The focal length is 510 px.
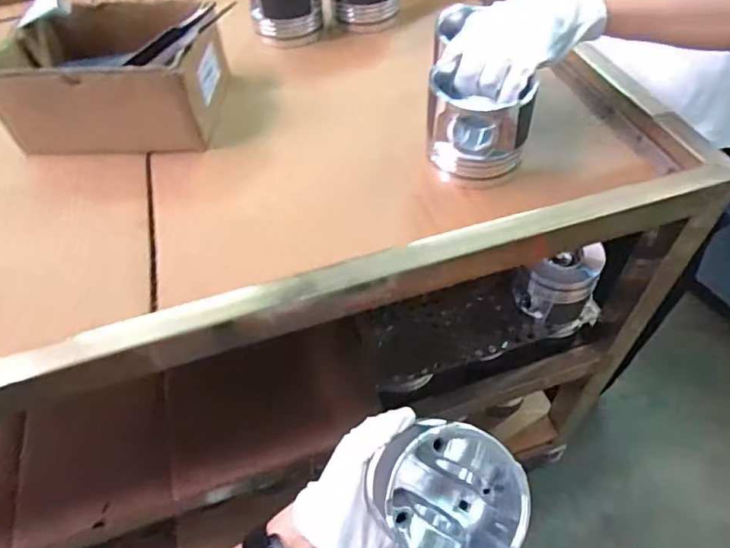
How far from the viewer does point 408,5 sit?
726mm

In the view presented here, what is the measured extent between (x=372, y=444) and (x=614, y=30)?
41.3 centimetres

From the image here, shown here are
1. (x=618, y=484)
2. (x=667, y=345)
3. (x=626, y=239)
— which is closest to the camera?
(x=626, y=239)

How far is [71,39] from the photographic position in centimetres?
59.4

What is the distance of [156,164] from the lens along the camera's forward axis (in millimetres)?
531

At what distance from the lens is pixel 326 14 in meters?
0.686

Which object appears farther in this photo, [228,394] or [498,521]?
[228,394]

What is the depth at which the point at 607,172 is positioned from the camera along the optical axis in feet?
1.582

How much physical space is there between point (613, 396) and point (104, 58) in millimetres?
1342

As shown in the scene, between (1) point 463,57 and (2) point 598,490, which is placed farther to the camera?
(2) point 598,490

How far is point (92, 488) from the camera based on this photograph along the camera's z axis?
562mm

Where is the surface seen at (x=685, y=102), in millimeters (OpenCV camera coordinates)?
(427, -228, 668)

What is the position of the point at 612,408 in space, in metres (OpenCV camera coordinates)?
(0.653, 0.355, 1.335)

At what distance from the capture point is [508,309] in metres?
0.656

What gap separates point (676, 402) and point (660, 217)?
1.081m

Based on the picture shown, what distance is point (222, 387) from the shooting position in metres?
0.559

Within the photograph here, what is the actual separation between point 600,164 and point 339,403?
1.225 feet

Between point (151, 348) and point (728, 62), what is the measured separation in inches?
28.77

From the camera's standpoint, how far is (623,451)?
4.267 ft

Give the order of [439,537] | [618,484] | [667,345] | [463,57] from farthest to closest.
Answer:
[667,345]
[618,484]
[463,57]
[439,537]

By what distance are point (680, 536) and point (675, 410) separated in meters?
0.293

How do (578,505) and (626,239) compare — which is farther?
(578,505)

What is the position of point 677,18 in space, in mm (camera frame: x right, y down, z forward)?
(267, -218, 428)
